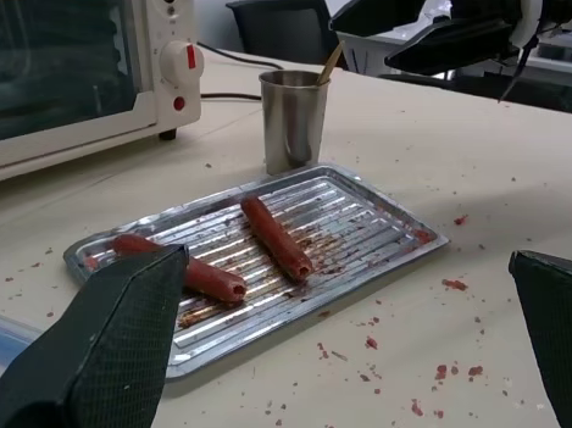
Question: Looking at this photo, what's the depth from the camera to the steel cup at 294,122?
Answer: 40.5 cm.

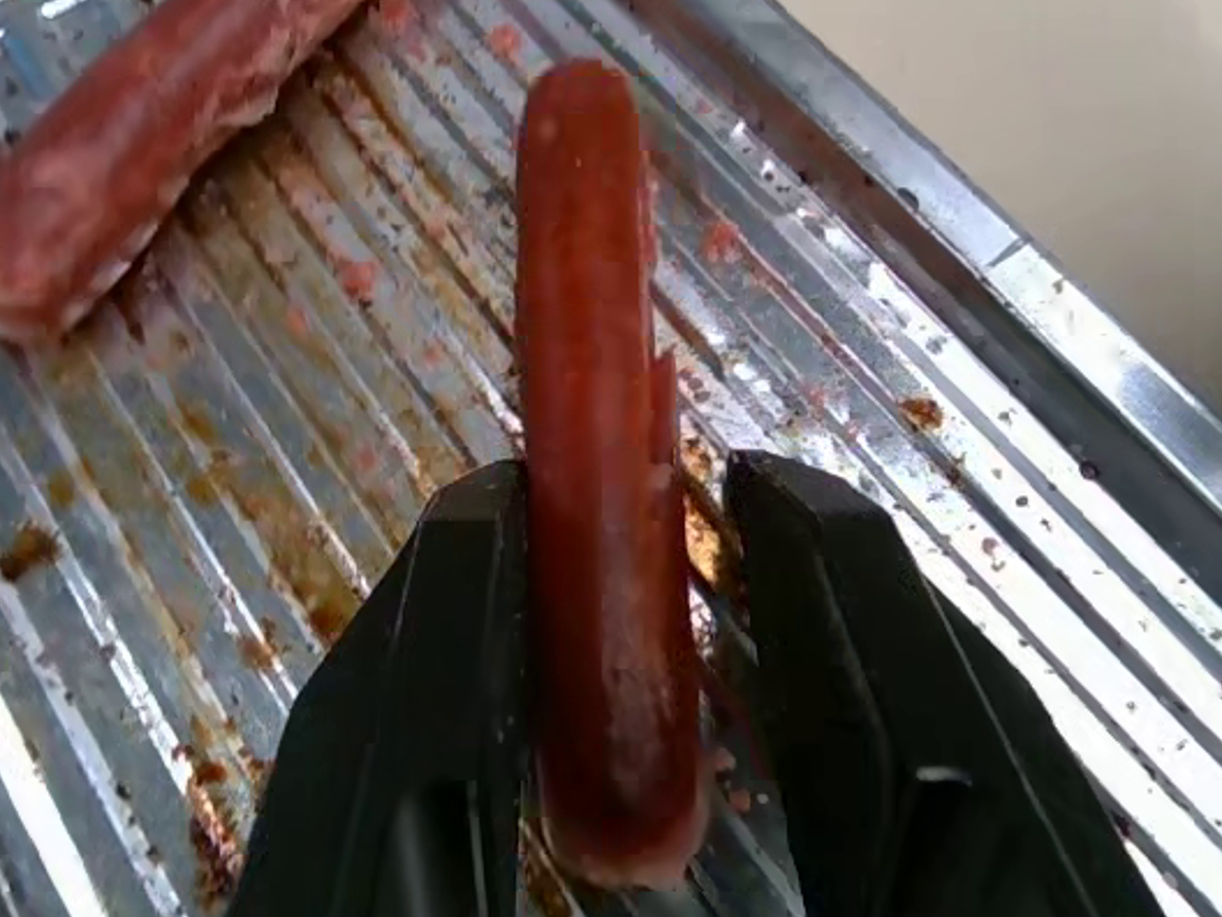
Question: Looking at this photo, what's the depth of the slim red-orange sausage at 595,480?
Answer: 8.7 cm.

